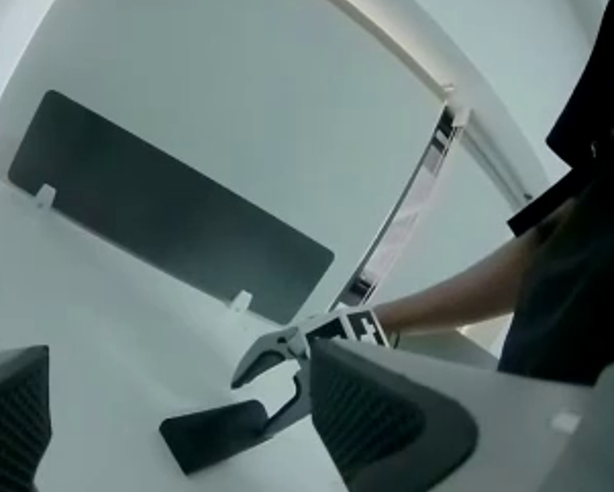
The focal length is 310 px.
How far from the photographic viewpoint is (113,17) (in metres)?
0.582

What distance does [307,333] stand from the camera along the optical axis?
36.1cm

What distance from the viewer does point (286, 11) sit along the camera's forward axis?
0.790 metres

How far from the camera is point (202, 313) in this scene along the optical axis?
0.620 metres

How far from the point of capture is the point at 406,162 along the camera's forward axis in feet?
3.626

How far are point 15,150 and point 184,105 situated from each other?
511 millimetres

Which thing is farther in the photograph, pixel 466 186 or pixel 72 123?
pixel 466 186

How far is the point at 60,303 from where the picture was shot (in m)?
0.322

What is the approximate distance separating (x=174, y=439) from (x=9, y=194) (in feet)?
1.927

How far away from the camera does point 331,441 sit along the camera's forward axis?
8.9 centimetres

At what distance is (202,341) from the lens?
1.684ft

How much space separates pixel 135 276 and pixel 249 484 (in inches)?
16.87

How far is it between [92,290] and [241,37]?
0.783 m

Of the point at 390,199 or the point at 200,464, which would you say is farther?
the point at 390,199

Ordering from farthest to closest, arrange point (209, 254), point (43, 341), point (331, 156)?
point (331, 156), point (209, 254), point (43, 341)

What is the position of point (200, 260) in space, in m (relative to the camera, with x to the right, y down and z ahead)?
(-0.244, 0.038, 0.694)

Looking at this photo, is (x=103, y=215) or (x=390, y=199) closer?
(x=103, y=215)

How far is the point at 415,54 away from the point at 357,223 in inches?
25.28

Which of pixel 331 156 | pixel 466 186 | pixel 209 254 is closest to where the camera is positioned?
pixel 209 254

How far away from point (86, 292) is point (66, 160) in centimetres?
33.5

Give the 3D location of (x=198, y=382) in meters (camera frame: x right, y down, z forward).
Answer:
(-0.141, 0.198, 0.404)

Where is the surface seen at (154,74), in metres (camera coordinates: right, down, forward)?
(-0.390, -0.470, 0.680)

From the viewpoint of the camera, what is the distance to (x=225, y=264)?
0.722 meters
